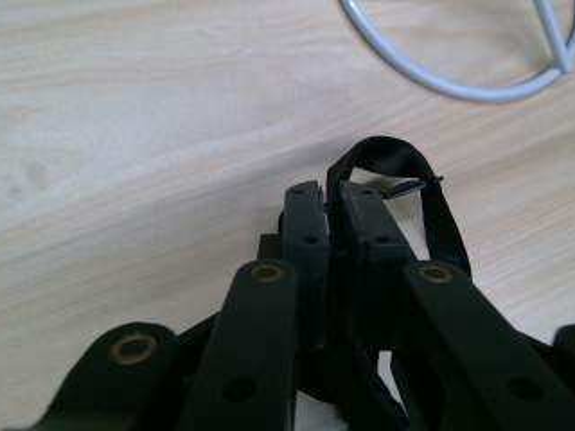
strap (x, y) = column 423, row 193
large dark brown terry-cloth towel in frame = false
